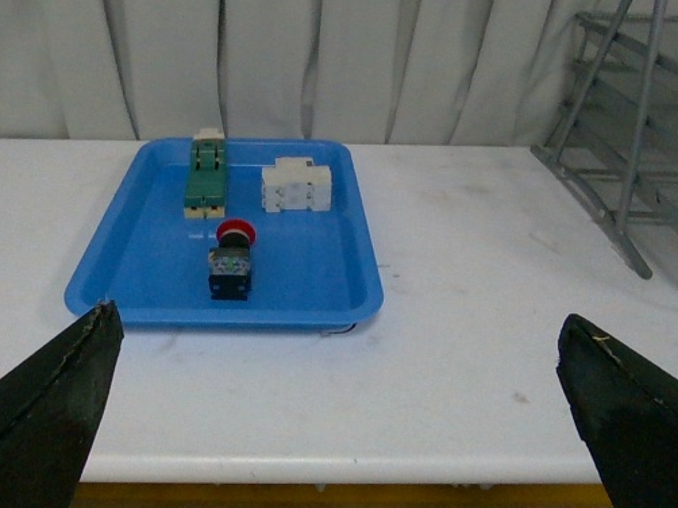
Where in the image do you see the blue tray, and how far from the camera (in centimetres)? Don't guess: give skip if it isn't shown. 141,270, 51.2 cm
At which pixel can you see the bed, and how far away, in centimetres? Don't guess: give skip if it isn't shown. skip
